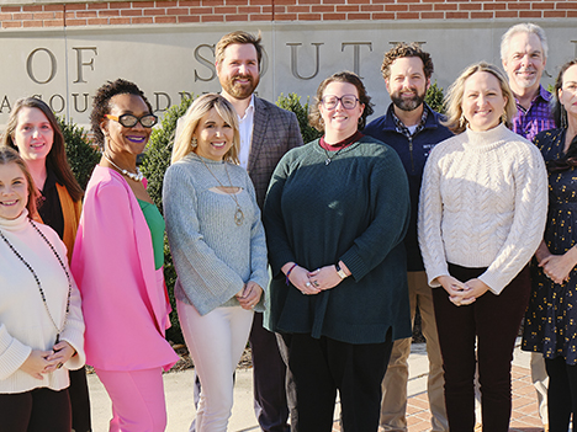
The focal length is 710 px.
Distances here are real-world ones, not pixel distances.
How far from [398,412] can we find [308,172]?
4.61ft

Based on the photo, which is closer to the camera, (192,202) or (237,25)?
(192,202)

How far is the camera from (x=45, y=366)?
8.23ft

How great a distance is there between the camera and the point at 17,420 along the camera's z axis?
2526mm

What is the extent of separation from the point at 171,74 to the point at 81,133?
1541 mm

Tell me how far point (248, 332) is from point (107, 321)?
28.6 inches

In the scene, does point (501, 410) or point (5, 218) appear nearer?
point (5, 218)

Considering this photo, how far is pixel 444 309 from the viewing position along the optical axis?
130 inches

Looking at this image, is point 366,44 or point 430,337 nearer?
point 430,337

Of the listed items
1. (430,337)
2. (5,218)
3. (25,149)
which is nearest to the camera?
(5,218)

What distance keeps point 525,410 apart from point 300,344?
1.63 metres

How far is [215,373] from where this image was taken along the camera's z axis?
3.04 metres

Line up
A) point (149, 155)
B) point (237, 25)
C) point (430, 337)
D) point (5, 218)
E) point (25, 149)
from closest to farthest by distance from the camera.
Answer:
point (5, 218) < point (25, 149) < point (430, 337) < point (149, 155) < point (237, 25)

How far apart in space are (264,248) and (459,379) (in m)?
1.10

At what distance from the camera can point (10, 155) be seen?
2.62 meters

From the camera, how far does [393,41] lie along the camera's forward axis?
696 centimetres

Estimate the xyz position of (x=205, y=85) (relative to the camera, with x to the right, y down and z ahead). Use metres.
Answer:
(-0.83, -1.31, 7.02)

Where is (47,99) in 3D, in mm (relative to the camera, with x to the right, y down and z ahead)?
(-2482, -1207, 7110)

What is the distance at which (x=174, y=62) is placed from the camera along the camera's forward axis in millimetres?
6981

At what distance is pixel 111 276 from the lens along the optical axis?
105 inches

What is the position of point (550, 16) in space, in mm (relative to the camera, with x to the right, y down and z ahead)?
(2534, -1941, 7075)

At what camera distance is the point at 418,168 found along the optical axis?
3.63m

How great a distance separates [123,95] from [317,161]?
0.92 m
